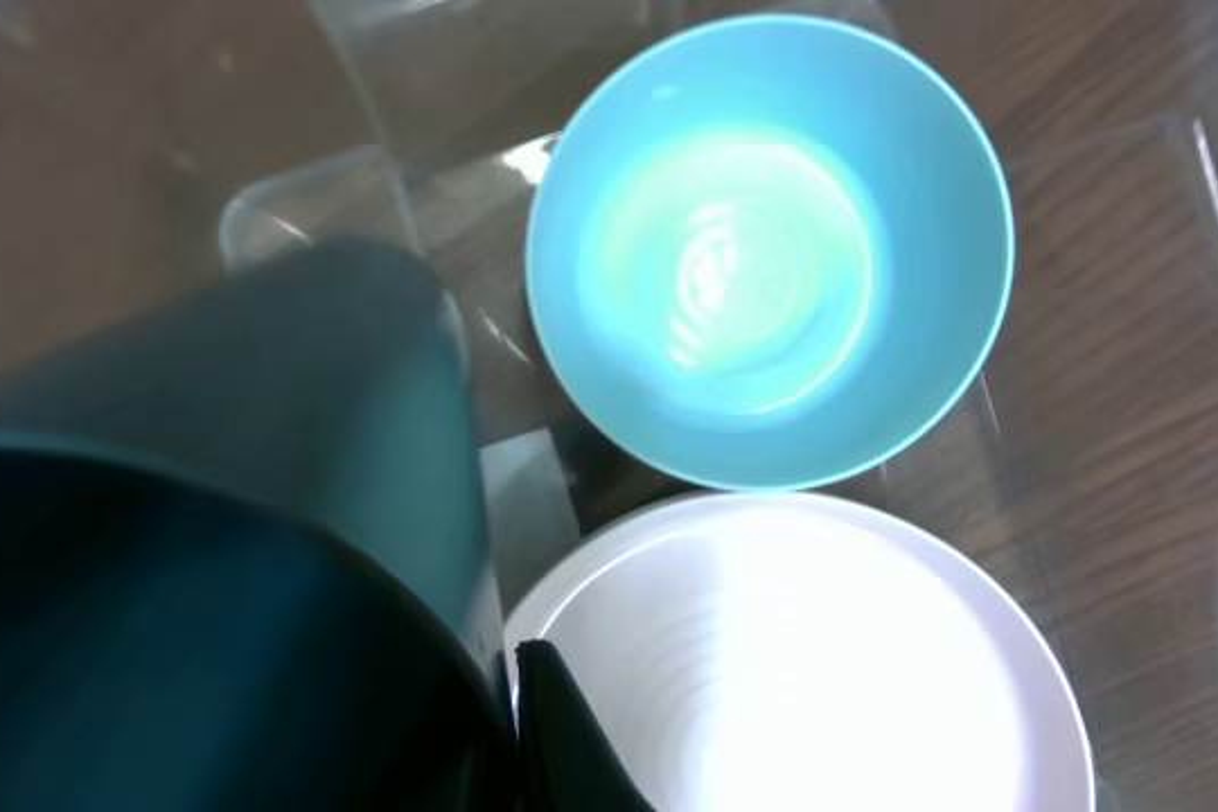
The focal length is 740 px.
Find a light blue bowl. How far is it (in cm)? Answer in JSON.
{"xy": [770, 228], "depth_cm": 22.2}
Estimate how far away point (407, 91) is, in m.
0.265
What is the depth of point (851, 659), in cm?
23.4
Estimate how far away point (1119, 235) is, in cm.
24.0
